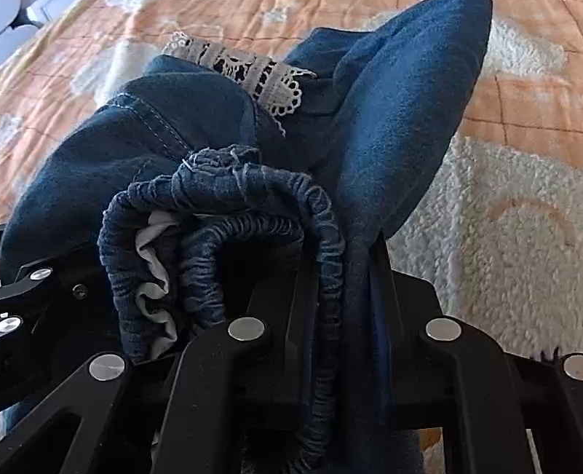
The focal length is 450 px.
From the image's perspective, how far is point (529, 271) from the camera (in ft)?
0.612

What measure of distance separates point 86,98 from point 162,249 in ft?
1.182

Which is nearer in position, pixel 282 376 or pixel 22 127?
pixel 282 376

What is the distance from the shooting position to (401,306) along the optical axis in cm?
9.2

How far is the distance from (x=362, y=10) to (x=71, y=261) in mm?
320

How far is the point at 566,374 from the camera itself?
0.066 m

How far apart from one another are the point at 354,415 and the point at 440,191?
15.0 cm

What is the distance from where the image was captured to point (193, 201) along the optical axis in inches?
4.21

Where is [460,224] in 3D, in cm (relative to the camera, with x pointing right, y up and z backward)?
(8.3, 0.4, -21.1)

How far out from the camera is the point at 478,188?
21.8 centimetres

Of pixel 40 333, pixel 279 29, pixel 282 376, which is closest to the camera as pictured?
pixel 282 376

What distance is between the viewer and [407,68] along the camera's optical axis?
145mm

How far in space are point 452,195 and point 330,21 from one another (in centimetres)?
21.2

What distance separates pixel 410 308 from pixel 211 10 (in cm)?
43.6

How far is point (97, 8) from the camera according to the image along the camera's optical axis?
555mm

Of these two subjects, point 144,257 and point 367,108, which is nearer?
point 144,257

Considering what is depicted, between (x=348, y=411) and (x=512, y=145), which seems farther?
(x=512, y=145)

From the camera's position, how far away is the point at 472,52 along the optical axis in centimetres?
13.3

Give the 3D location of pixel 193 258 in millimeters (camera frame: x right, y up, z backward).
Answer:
(-25, -6, -112)

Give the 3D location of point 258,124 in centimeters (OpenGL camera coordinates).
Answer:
(-1.2, 4.0, -15.7)

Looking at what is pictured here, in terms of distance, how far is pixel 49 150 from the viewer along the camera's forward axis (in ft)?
1.213

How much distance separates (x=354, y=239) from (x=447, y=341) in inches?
1.50

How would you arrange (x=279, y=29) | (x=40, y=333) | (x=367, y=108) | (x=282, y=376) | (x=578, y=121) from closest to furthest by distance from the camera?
(x=282, y=376)
(x=40, y=333)
(x=367, y=108)
(x=578, y=121)
(x=279, y=29)
